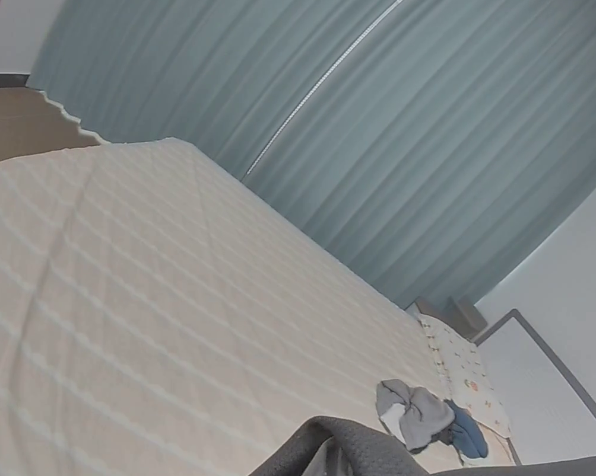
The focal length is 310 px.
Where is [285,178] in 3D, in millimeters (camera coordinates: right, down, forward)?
(-74, -330, 1713)

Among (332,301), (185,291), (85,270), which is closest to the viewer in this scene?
(85,270)

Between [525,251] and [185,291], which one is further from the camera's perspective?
[525,251]

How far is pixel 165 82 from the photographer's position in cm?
158.8

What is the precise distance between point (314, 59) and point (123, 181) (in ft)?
3.73

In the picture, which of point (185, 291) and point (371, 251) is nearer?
point (185, 291)

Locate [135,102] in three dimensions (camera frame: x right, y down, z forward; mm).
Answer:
(-927, -774, 1634)

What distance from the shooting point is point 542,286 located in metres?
1.46

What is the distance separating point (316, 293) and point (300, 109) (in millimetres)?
1008

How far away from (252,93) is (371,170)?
2.454ft

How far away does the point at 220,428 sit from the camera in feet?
1.46

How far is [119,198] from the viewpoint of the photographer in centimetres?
76.7

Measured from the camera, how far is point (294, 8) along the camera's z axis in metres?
1.41

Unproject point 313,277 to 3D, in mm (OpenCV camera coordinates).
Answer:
(56, 149, 1178)

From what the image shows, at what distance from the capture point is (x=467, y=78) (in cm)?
142.3

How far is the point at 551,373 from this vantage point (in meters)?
1.05

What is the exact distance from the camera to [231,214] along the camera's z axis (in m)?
1.14

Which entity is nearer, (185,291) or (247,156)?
(185,291)

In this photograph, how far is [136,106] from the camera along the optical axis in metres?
1.64

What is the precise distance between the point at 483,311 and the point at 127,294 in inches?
79.29

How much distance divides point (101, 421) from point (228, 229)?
0.74 metres

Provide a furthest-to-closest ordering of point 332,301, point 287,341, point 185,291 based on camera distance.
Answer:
point 332,301 > point 287,341 > point 185,291

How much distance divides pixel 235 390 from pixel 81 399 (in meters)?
0.27
